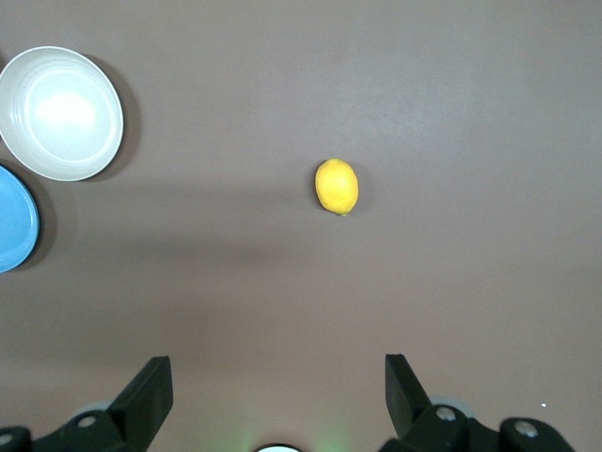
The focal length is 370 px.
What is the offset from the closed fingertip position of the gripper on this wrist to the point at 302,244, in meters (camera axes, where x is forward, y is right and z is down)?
(0.433, 0.009, -0.032)

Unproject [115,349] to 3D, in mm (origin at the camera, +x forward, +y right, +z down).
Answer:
(639, -333, 216)

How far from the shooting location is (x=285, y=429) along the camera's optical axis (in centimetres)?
65.4

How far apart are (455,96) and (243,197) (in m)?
0.363

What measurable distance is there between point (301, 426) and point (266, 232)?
0.359 meters

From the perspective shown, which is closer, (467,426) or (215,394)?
(467,426)

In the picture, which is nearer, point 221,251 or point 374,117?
point 374,117

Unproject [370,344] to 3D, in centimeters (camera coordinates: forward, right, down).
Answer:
(62.1, 11.4, 19.9)

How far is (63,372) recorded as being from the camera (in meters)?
0.650

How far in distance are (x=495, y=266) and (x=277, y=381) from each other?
41.8 cm

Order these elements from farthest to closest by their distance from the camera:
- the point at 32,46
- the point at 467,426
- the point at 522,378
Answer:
the point at 522,378 → the point at 32,46 → the point at 467,426

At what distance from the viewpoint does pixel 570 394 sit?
2.053 ft

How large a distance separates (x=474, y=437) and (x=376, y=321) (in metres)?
0.531

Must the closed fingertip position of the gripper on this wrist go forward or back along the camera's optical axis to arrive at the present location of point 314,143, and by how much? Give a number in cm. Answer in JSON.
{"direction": "forward", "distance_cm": 40.5}

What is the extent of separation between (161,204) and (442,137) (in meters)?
0.459

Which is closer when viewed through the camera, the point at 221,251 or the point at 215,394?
the point at 221,251

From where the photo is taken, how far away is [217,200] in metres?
0.589

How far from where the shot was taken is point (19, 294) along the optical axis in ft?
2.059

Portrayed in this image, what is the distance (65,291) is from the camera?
2.046 ft

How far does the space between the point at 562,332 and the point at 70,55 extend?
898 millimetres

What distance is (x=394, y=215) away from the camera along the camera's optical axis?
1.916 feet

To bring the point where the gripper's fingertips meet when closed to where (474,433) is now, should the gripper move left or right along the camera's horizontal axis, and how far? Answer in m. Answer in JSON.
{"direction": "right", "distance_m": 0.058}

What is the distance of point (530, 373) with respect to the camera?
0.622 metres

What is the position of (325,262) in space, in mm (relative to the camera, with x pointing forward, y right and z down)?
(600, 37, 57)

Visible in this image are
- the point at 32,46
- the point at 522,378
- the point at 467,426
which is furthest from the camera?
the point at 522,378

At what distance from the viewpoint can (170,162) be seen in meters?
0.581

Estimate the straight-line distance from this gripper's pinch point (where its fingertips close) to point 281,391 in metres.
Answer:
0.530
